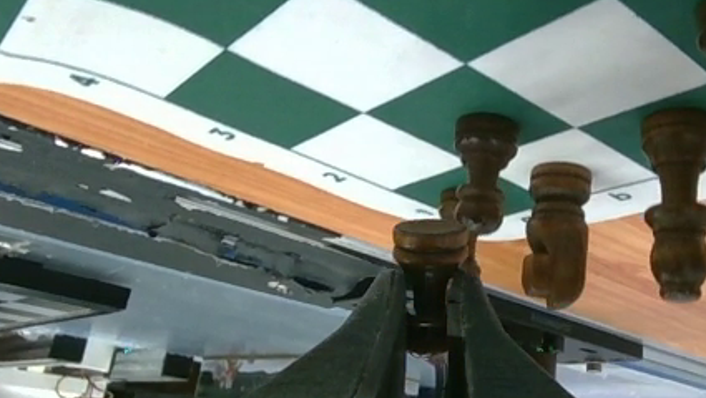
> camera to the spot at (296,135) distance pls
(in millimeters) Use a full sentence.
The distance from the camera to the spot at (296,135) is 198 mm.
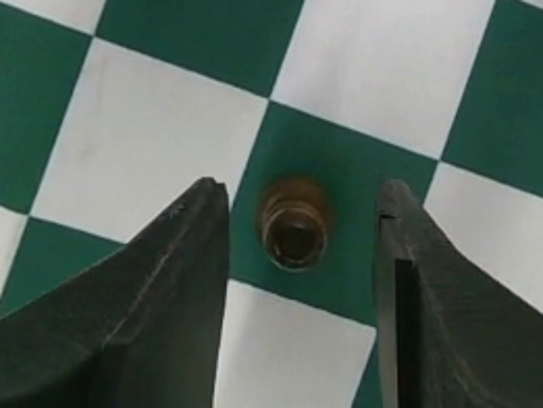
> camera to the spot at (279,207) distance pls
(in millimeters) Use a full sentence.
The distance from the camera to the spot at (279,207) is 172 mm.
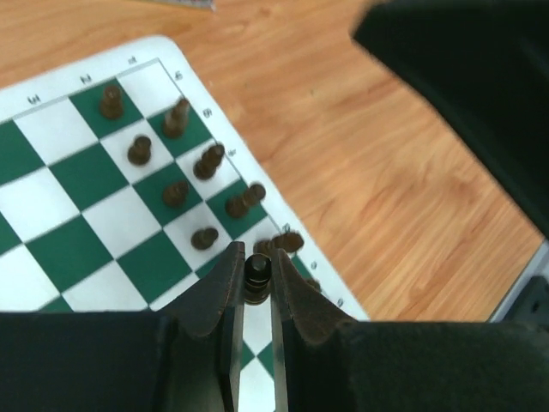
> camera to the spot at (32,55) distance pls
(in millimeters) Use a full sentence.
The distance from the camera to the spot at (32,55) is 245 mm.
